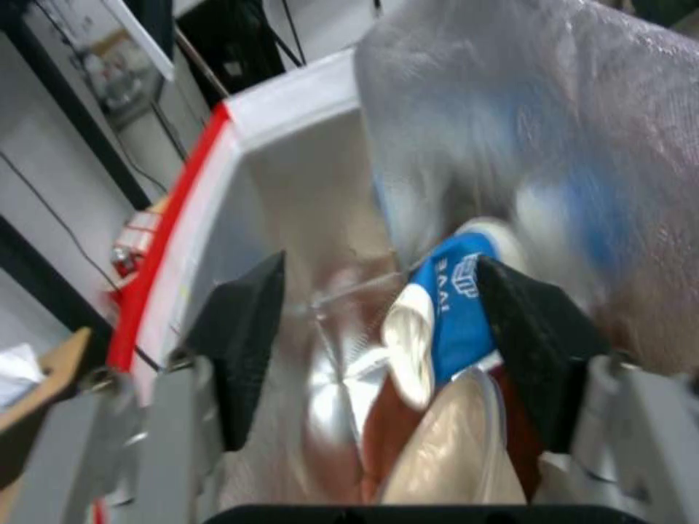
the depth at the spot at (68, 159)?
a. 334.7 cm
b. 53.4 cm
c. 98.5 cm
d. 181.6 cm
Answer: c
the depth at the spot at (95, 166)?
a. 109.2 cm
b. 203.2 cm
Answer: a
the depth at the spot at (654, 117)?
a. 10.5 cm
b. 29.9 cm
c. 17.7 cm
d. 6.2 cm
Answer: c
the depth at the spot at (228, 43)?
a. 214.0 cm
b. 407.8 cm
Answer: a
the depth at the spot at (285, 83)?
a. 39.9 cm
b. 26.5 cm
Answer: b
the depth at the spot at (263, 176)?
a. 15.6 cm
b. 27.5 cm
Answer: b
